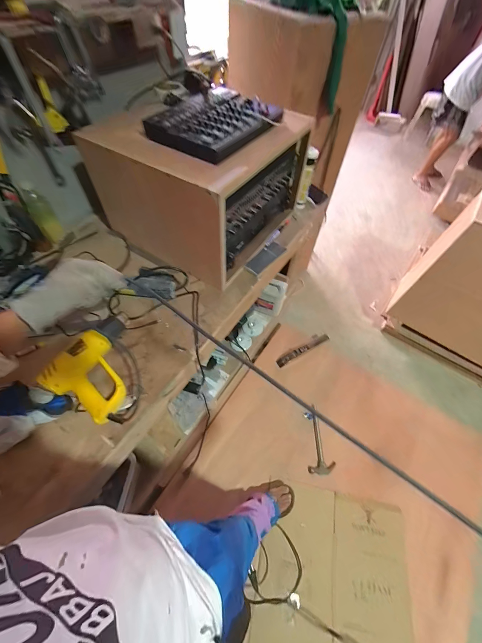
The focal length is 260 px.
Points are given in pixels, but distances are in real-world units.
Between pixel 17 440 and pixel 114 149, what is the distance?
73.4cm

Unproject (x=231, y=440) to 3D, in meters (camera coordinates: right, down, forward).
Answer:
(-0.044, 0.571, 1.263)

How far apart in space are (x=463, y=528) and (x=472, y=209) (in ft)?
4.377

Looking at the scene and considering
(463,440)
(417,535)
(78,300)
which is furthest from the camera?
(463,440)

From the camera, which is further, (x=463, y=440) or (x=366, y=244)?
(x=366, y=244)

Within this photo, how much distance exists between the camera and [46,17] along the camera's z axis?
53.6 centimetres

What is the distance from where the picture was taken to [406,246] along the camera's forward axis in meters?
2.158

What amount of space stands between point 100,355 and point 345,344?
57.60 inches

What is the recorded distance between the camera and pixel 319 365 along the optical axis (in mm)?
1504

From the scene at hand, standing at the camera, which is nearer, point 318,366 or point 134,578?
point 134,578

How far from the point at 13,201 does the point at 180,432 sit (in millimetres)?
984

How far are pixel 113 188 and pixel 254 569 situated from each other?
4.838 feet

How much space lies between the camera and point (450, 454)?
1395mm

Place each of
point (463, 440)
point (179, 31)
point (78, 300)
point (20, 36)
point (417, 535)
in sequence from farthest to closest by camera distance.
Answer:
point (463, 440) > point (417, 535) > point (179, 31) > point (20, 36) > point (78, 300)

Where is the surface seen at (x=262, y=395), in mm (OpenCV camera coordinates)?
(114, 399, 1429)

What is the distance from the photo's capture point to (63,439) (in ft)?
1.940

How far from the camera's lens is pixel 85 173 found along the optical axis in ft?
3.049

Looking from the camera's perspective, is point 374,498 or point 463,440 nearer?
point 374,498

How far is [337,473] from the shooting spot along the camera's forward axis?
1.200 metres

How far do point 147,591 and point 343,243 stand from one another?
2.300 m

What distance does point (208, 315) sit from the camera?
78.7 cm

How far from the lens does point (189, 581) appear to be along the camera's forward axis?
0.398 meters

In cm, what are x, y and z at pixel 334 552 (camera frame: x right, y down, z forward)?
(37.1, 91.9, 105.0)
